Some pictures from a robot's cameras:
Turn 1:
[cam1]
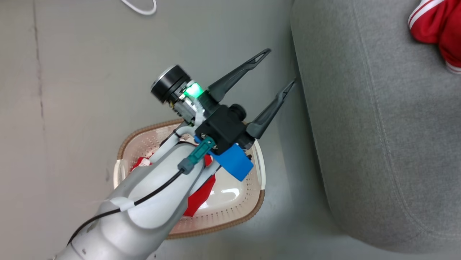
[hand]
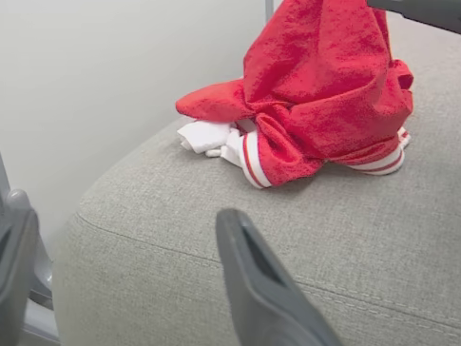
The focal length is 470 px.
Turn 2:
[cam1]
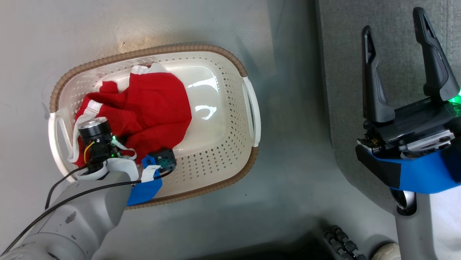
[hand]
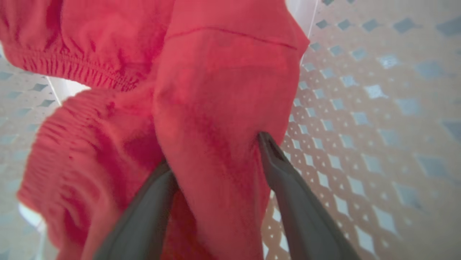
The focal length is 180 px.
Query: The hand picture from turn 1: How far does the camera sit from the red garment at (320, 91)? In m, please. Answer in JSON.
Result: {"value_m": 0.377}
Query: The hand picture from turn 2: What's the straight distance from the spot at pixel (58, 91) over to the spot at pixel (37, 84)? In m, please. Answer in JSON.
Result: {"value_m": 0.014}
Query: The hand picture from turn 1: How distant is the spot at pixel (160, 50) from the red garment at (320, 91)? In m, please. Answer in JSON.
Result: {"value_m": 0.680}
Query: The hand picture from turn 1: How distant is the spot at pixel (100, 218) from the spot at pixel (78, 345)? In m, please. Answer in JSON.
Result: {"value_m": 0.133}
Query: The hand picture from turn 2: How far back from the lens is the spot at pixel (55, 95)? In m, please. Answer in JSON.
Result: {"value_m": 0.139}
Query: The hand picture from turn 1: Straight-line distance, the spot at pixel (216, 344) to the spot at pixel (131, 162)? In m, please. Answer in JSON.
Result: {"value_m": 0.222}
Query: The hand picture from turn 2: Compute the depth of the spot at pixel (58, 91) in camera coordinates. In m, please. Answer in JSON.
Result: {"value_m": 0.140}
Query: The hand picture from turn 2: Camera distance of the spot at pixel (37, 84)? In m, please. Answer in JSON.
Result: {"value_m": 0.128}
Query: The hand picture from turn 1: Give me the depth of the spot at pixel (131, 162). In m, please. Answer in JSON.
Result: {"value_m": 0.484}
